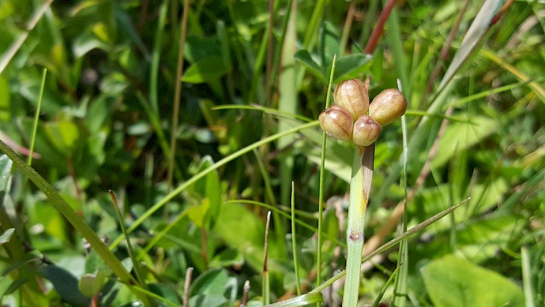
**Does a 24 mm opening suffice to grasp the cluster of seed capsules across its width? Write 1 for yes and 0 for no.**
1

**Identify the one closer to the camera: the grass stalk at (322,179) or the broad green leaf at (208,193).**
grass stalk

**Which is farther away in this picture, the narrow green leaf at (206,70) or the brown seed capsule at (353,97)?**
narrow green leaf

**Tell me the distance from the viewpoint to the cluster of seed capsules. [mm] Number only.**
113

